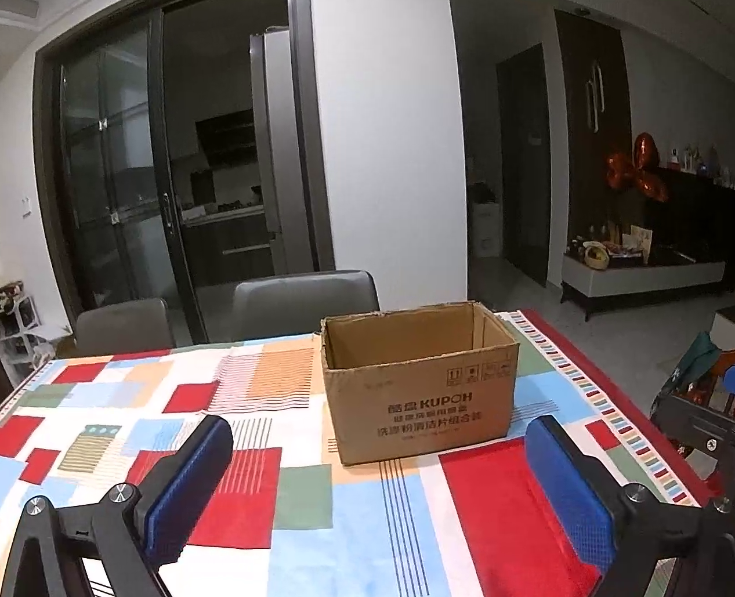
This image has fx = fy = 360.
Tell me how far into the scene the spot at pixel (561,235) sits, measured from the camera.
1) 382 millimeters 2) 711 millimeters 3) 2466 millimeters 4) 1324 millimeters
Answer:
3
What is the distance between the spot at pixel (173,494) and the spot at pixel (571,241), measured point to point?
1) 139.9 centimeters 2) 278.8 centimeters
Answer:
2
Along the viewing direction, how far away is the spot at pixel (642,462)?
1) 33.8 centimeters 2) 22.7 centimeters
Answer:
1
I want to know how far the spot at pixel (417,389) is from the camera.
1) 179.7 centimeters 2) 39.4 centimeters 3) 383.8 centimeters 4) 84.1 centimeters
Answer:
2
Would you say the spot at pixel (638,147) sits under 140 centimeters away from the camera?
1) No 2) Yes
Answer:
1
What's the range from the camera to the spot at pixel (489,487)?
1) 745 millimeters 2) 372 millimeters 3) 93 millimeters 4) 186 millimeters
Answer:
2
